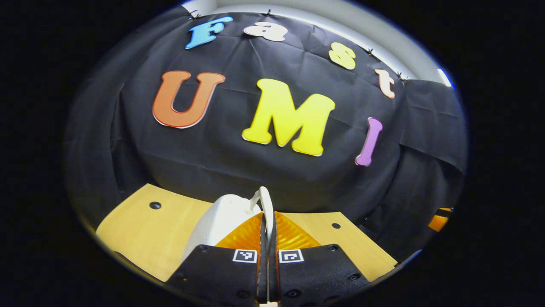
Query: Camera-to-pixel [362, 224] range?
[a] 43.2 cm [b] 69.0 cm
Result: b
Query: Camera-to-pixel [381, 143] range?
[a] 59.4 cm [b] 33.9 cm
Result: a
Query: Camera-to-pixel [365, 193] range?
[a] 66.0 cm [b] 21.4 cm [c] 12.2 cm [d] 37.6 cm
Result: a
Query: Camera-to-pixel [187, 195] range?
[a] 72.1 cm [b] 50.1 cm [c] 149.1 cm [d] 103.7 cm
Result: b
